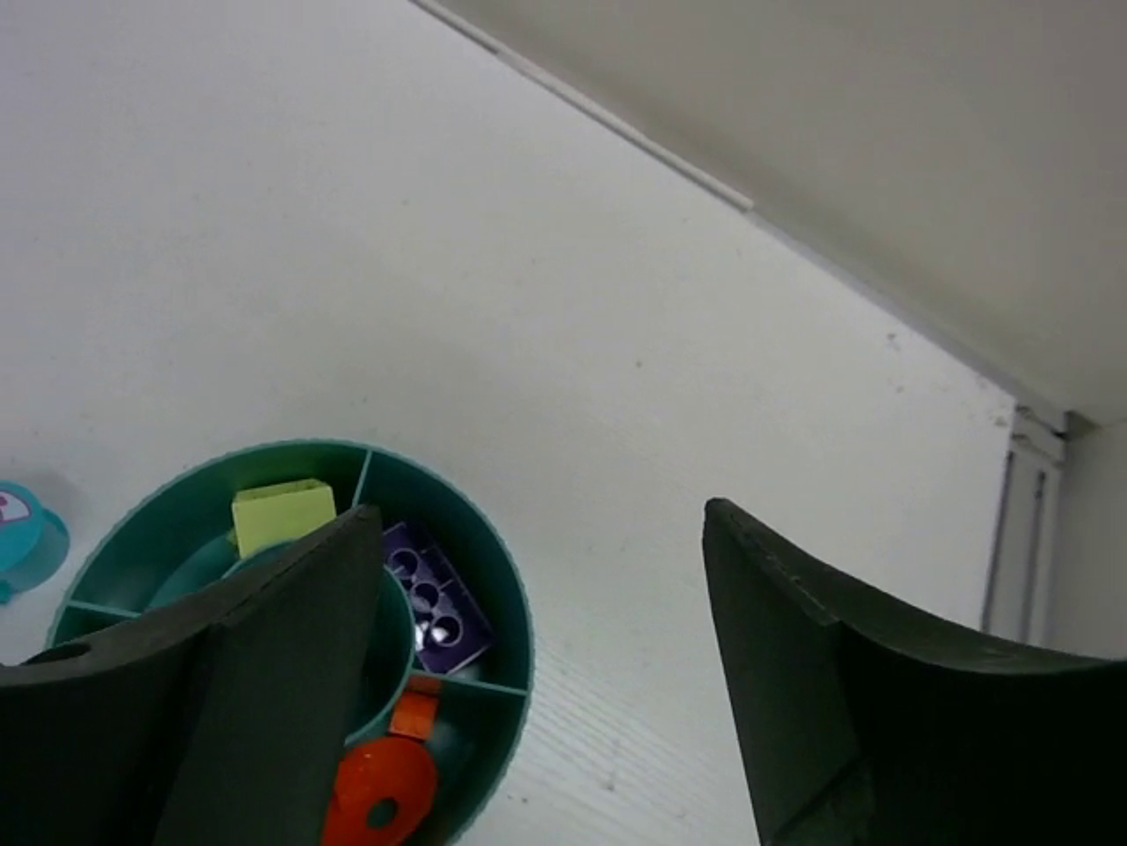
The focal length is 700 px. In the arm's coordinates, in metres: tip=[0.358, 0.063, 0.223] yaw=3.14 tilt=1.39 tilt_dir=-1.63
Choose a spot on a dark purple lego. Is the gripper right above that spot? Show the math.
Dark purple lego: at (451, 626)
Where the gripper would land: (439, 655)
Gap right in the image ≈ 0.004 m
Gap up in the image ≈ 0.011 m
Image right, in the arm's axes = (cos(yaw), sin(yaw)) = (cos(3.14), sin(3.14)) = (-1.000, 0.002)
Image up, in the arm's axes = (-sin(yaw), cos(yaw)) = (-0.002, -1.000)
Move = gap right × image right + gap up × image up = 0.004 × (-1.000, 0.002) + 0.011 × (-0.002, -1.000) = (-0.004, -0.011) m
Target = tip + move = (0.358, 0.063) + (-0.004, -0.011) = (0.354, 0.052) m
Distance to move = √((-0.004)² + (-0.011)²) = 0.012 m
Lined up (within 0.02 m)? 0.012 < 0.02, so yes
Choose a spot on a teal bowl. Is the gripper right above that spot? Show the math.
Teal bowl: at (169, 547)
Where the gripper would land: (439, 655)
Gap right in the image ≈ -0.105 m
Gap up in the image ≈ 0.032 m
Image right, in the arm's axes = (cos(yaw), sin(yaw)) = (cos(3.14), sin(3.14)) = (-1.000, 0.002)
Image up, in the arm's axes = (-sin(yaw), cos(yaw)) = (-0.002, -1.000)
Move = gap right × image right + gap up × image up = -0.105 × (-1.000, 0.002) + 0.032 × (-0.002, -1.000) = (0.105, -0.032) m
Target = tip + move = (0.358, 0.063) + (0.105, -0.032) = (0.463, 0.031) m
Distance to move = √(0.105² + (-0.032)²) = 0.110 m
Lined up (within 0.02 m)? 0.110 ≥ 0.02, so no
